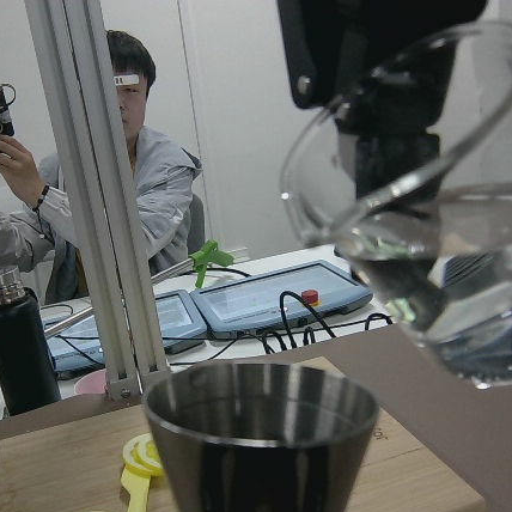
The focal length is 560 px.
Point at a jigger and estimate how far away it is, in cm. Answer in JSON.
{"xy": [261, 413], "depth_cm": 17.5}
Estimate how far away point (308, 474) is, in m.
0.121
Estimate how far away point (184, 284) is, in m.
1.182
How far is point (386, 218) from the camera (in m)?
0.116
